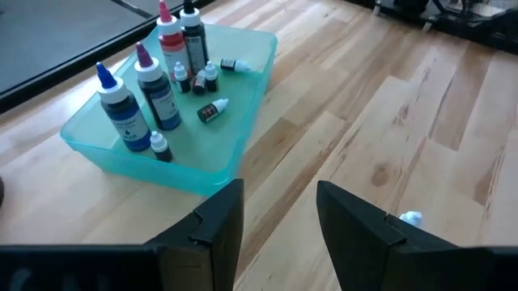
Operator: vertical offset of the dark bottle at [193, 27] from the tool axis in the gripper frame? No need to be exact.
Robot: Up 9 centimetres
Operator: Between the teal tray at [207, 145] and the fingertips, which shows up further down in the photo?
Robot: The fingertips
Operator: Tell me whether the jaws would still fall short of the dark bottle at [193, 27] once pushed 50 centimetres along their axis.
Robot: No
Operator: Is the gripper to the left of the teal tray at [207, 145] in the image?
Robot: No
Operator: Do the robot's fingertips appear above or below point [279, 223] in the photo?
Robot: Above
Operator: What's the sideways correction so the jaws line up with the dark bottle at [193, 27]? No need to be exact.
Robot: Left 11 centimetres
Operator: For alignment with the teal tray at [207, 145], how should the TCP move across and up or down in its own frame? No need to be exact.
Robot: Left 8 centimetres; down 6 centimetres
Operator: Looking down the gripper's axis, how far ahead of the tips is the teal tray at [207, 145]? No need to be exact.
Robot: 23 centimetres
